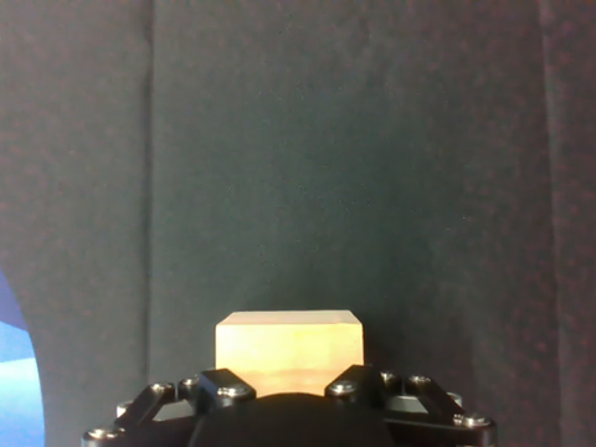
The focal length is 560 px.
estimated depth of pixel column 22, row 44 ... 30.8 cm
direct distance pixel column 75, row 342–pixel column 22, row 44 ... 16.4 cm
measured depth of pixel column 11, row 139 ... 30.4 cm
depth to pixel column 482, row 133 ... 30.8 cm
distance from camera to pixel column 325, row 271 ... 30.1 cm
pixel column 294, row 265 depth value ... 30.1 cm
measured depth of pixel column 348, row 157 ... 30.6 cm
depth reading for pixel column 75, row 342 ... 29.7 cm
